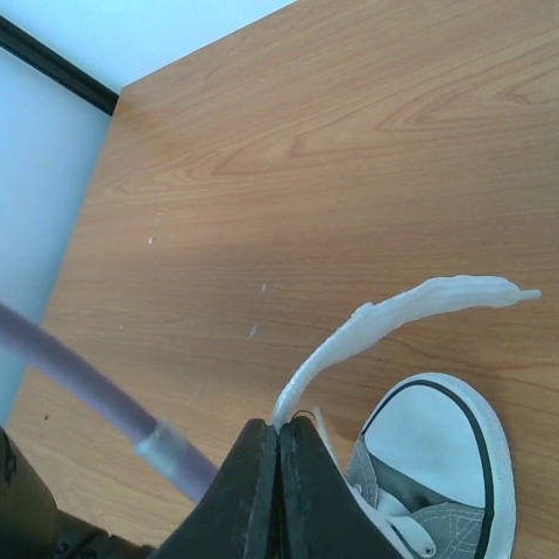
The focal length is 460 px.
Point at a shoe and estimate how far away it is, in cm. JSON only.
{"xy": [429, 476], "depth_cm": 22.9}
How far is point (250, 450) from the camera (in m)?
0.075
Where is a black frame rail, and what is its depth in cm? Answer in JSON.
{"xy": [58, 64], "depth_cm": 71.1}
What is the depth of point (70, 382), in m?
0.107
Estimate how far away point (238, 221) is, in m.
0.451
